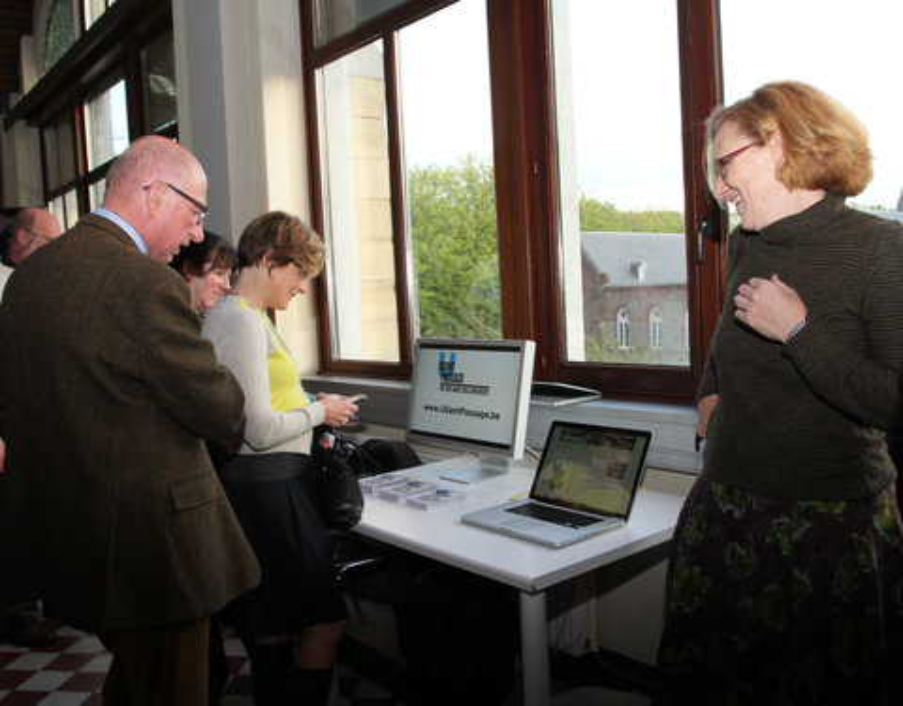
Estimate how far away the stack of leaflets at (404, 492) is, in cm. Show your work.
Endpoints: (378, 493), (436, 489)
Actual size ≈ 16.3 cm
Size in the image = √((436 − 378)² + (493 − 489)²) = 58 px
Focal length ≈ 810 px
Depth = focal length × actual size ÷ size in the image = 810 × 16.3 ÷ 58 = 227.6 cm
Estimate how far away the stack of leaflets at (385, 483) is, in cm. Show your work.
Endpoints: (361, 489), (409, 477)
Actual size ≈ 14.5 cm
Size in the image = √((409 − 361)² + (489 − 477)²) = 49 px
Depth = focal length × actual size ÷ size in the image = 810 × 14.5 ÷ 49 = 239.7 cm
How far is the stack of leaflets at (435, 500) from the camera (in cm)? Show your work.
Endpoints: (406, 506), (462, 492)
Actual size ≈ 15.5 cm
Size in the image = √((462 − 406)² + (506 − 492)²) = 58 px
Depth = focal length × actual size ÷ size in the image = 810 × 15.5 ÷ 58 = 216.5 cm
